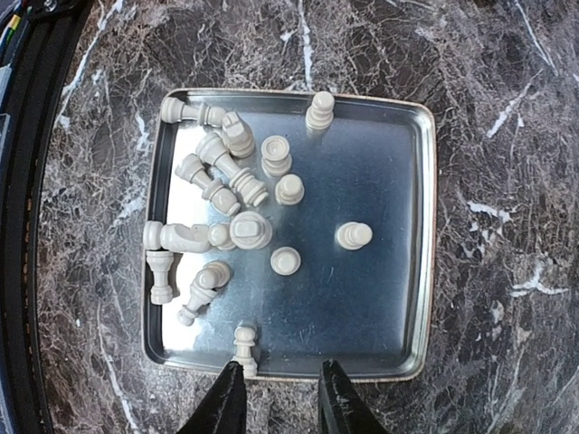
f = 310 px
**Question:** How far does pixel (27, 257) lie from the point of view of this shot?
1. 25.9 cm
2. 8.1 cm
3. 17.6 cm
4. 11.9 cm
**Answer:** 3

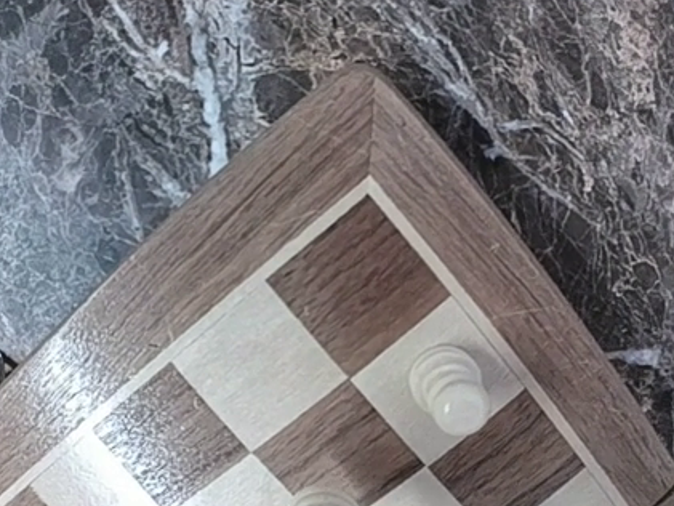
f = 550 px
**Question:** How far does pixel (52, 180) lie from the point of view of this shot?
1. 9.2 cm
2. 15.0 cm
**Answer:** 2

